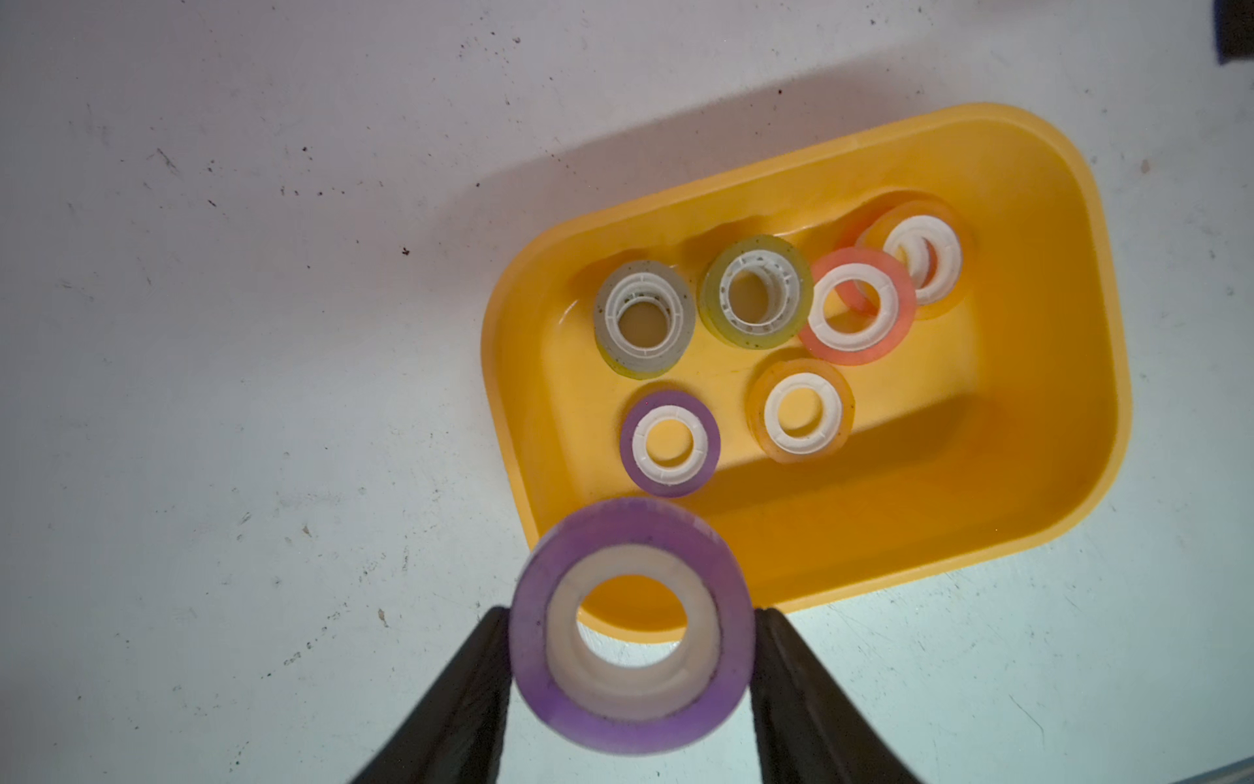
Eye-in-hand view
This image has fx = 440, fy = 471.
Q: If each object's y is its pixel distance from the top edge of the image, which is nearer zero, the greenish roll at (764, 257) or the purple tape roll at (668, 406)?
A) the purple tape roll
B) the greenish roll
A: B
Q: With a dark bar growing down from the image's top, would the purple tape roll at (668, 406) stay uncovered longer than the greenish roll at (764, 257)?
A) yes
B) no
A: A
